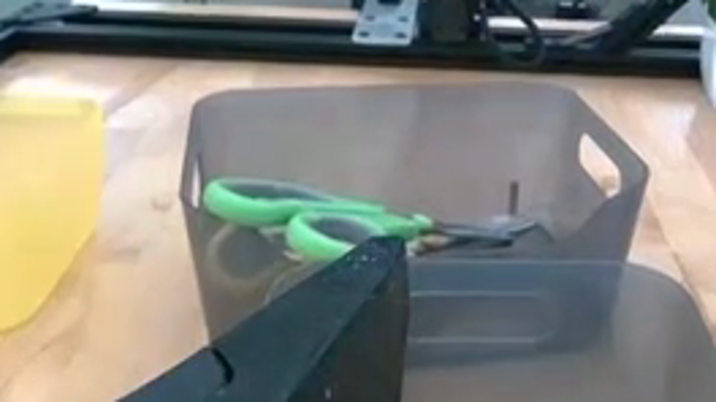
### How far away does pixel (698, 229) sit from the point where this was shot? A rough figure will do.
Approx. 489 mm

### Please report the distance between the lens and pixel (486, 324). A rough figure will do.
Approx. 312 mm

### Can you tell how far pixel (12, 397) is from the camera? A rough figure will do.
Approx. 385 mm

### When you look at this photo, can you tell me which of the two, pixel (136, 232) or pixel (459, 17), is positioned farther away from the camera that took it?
Pixel (459, 17)

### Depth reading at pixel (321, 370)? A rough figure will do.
Approx. 75 mm

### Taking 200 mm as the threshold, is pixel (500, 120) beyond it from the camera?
Yes

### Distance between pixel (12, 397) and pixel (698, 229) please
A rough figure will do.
Approx. 352 mm

